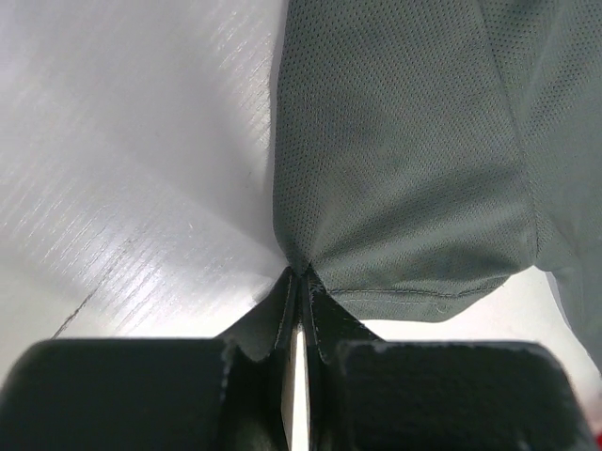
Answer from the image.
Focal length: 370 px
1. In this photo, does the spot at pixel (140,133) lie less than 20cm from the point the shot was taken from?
Yep
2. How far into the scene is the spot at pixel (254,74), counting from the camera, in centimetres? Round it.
About 10cm
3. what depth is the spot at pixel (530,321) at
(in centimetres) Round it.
About 22cm
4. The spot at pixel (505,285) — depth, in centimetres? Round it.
About 19cm
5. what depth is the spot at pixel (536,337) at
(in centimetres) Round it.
About 23cm
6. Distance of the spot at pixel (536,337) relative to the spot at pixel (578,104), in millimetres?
About 158mm
